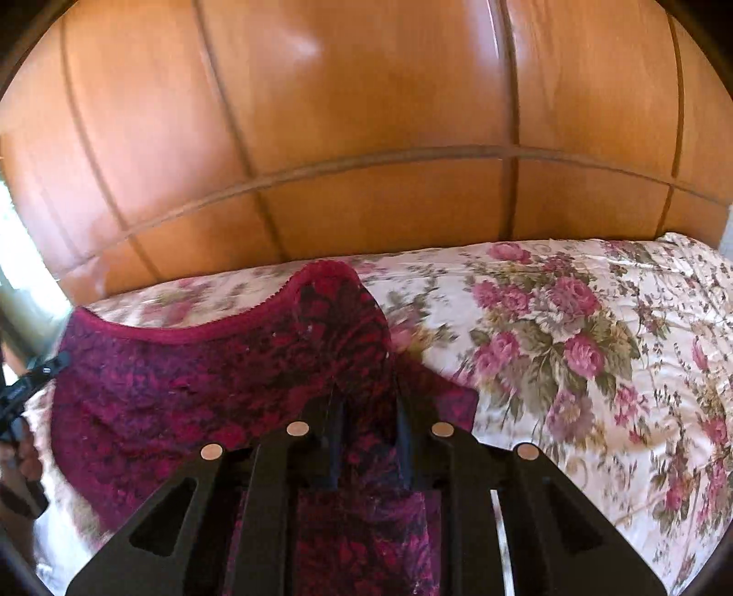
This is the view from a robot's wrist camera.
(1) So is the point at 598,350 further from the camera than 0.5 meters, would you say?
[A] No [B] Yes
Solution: A
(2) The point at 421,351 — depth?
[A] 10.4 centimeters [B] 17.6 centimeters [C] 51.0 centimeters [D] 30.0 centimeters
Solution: D
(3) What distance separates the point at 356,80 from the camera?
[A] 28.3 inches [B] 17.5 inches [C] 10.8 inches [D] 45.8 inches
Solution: C
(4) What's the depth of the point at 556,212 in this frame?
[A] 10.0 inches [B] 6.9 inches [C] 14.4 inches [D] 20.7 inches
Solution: C
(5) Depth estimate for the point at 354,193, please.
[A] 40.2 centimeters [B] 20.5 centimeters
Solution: A
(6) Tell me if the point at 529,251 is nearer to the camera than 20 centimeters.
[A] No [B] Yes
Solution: A
